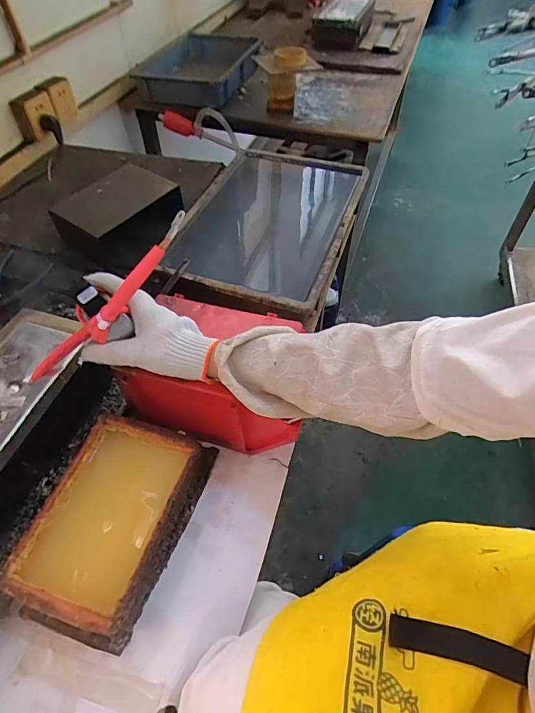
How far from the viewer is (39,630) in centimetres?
42.6

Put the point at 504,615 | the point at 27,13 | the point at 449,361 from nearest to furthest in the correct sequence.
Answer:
1. the point at 449,361
2. the point at 504,615
3. the point at 27,13

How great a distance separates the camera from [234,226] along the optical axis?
8.924ft

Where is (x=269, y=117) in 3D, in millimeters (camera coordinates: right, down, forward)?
(7, -728, 1279)

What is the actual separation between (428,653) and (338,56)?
2022mm

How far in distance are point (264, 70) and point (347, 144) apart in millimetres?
374

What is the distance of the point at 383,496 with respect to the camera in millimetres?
1279

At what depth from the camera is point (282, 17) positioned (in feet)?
6.997

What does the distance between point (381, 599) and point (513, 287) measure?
1.701 metres

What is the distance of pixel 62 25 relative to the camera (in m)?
1.279

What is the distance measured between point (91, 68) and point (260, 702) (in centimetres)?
171.9

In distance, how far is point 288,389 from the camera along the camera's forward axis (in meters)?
0.418

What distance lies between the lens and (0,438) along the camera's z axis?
18.71 inches

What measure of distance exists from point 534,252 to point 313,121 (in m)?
1.193

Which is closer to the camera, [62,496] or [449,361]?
[449,361]

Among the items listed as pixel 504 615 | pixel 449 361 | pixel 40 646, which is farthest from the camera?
pixel 40 646

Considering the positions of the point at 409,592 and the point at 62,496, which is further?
the point at 62,496

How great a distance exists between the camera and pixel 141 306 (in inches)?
17.92

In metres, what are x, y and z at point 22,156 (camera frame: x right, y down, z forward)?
(-0.621, -0.506, 1.061)

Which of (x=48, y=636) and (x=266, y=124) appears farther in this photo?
(x=266, y=124)

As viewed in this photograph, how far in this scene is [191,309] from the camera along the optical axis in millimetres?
556

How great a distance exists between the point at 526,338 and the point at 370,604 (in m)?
0.267

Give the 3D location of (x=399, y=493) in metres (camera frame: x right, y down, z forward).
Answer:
(0.403, 0.417, 1.278)
